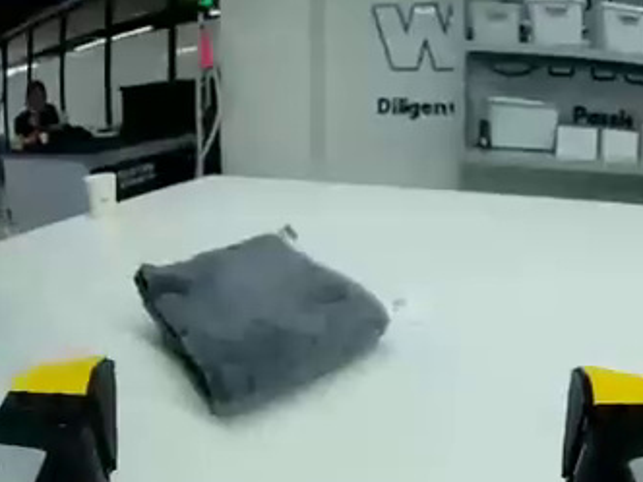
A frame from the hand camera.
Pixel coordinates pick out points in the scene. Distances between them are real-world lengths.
Now find how far the spot at [642, 219] is from the spot at [545, 426]. Answer: roughly 0.71 metres
Now find how far the spot at [33, 211] is from the spot at [607, 289]. Answer: roughly 2.92 metres
Now find how far the spot at [363, 82] is from the spot at [351, 49]. Answer: roughly 0.24 metres
Tell me which of the spot at [78, 6] and the spot at [607, 289] is more distant from the lens. Answer: the spot at [78, 6]
How far away does the spot at [545, 426] sit from the point where this was shot? Answer: roughly 0.25 metres
farther from camera: the spot at [363, 82] than the spot at [642, 219]? Answer: yes
Find the distance between the spot at [351, 49] and the camera. Answer: roughly 2.51 metres
